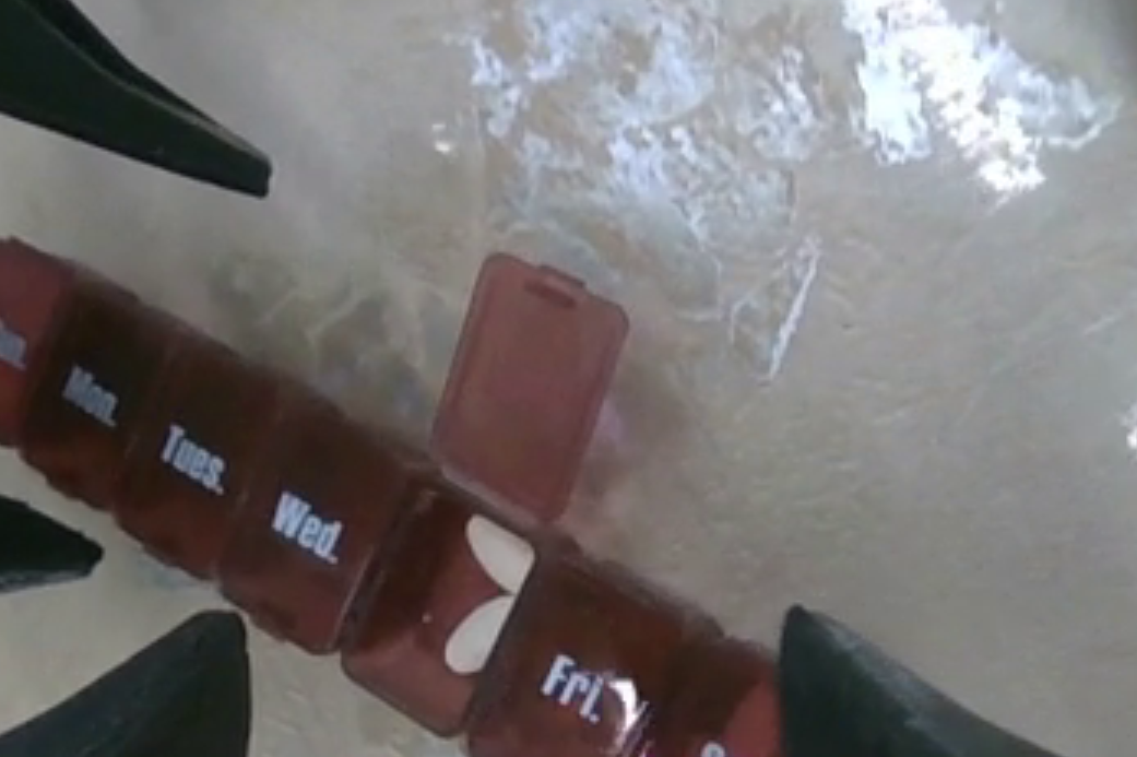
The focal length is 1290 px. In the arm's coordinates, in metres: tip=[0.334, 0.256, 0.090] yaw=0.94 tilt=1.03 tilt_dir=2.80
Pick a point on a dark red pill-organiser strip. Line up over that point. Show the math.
Dark red pill-organiser strip: pixel (617, 712)
Going straight down, the gripper lands at: (670, 628)
Error right in the picture ~ -0.009 m
Error up in the picture ~ -0.013 m
Picture right, in the arm's axes = (cos(yaw), sin(yaw)) = (cos(0.94), sin(0.94)) = (0.590, 0.808)
Picture up, in the arm's axes = (-sin(yaw), cos(yaw)) = (-0.808, 0.590)
Move = error right * picture right + error up * picture up = -0.009 * (0.590, 0.808) + (-0.013) * (-0.808, 0.590) = (0.005, -0.015) m
Goal = tip + move = (0.334, 0.256) + (0.005, -0.015) = (0.339, 0.241) m
Distance to move = sqrt(0.005**2 + (-0.015)**2) = 0.016 m
Lined up before moving (within 0.02 m)? 0.016 < 0.02, so yes
